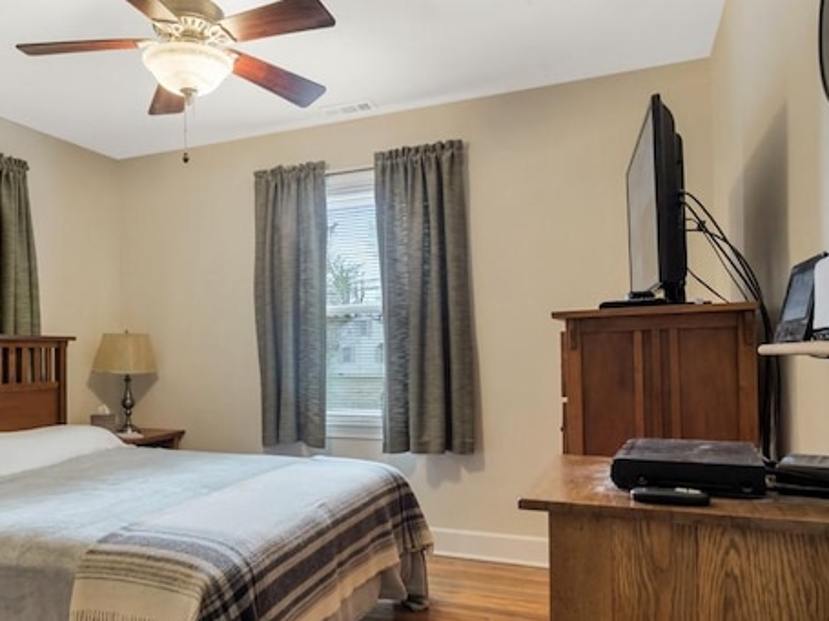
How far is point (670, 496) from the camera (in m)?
0.976
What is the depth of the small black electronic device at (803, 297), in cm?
131.5
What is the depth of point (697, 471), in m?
1.049
